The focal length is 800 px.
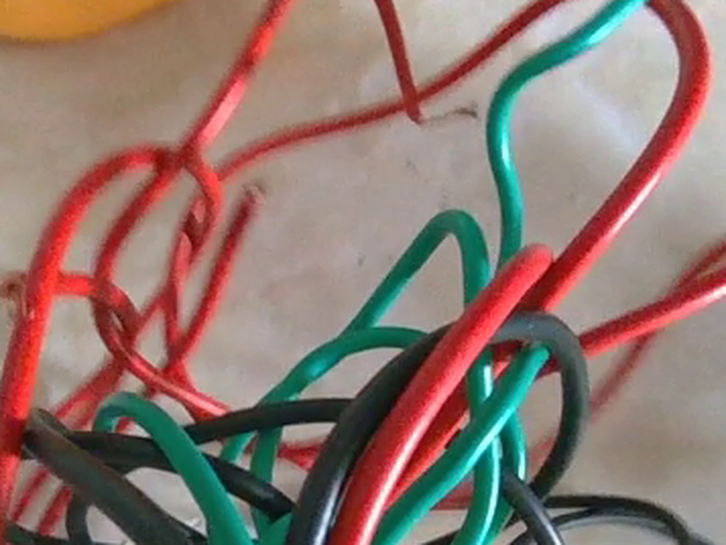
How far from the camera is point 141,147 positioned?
210 millimetres

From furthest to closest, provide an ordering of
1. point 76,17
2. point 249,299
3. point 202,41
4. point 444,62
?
point 444,62 > point 202,41 > point 76,17 > point 249,299

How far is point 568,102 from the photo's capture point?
10.35 inches

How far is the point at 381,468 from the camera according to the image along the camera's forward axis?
0.07 m

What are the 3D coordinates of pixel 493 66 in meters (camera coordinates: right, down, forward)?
(0.040, -0.064, 0.264)

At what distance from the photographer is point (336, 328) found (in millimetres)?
194

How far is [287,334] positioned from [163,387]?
0.125 ft

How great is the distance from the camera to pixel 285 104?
232 mm

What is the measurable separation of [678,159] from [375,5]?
4.18 inches

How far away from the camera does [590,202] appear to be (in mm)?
240

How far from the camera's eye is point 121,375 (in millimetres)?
172

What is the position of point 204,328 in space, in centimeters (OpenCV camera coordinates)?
(-3.7, 1.3, 18.5)

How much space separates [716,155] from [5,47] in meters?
0.21

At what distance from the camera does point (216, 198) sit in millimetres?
200

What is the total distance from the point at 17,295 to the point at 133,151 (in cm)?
4.9

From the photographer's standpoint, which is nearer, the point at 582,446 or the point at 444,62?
the point at 582,446

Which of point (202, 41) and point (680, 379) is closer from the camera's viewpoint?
point (680, 379)
